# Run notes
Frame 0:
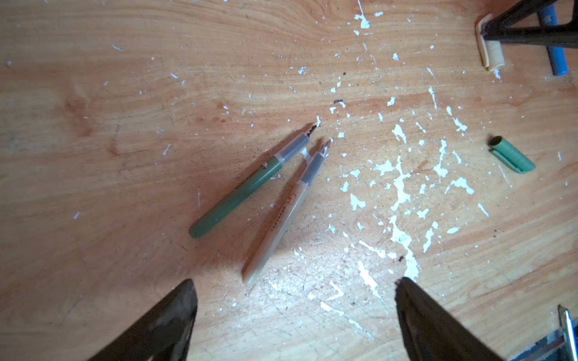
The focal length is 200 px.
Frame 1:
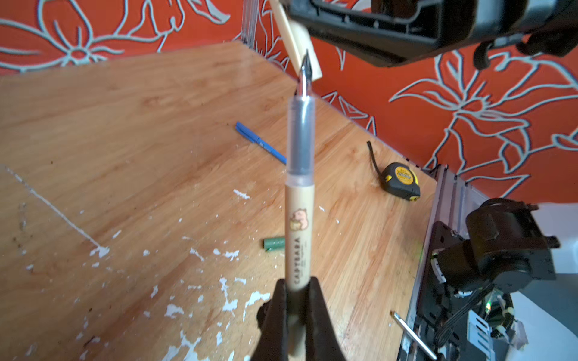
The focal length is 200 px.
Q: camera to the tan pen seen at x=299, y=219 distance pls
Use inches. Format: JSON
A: {"answer_in": 3}
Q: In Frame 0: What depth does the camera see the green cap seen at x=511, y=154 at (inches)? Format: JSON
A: {"answer_in": 9}
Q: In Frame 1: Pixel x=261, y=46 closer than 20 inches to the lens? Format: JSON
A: {"answer": false}
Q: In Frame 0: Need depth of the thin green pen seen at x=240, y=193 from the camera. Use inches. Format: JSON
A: {"answer_in": 6}
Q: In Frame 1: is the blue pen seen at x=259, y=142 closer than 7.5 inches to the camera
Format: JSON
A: {"answer": false}
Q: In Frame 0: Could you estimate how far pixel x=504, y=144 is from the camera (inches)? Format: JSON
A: {"answer_in": 9}
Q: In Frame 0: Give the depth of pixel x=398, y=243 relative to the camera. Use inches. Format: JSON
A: {"answer_in": 8}
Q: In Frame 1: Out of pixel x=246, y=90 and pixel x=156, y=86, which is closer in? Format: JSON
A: {"answer": "pixel x=156, y=86"}
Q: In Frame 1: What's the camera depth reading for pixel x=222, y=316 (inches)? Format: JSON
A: {"answer_in": 9}
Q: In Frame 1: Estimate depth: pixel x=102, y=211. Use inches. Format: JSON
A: {"answer_in": 10}
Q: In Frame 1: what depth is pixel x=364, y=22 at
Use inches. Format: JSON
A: {"answer_in": 4}
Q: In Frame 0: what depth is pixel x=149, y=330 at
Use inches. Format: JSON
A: {"answer_in": 3}
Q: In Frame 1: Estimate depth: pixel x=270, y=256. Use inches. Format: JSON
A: {"answer_in": 11}
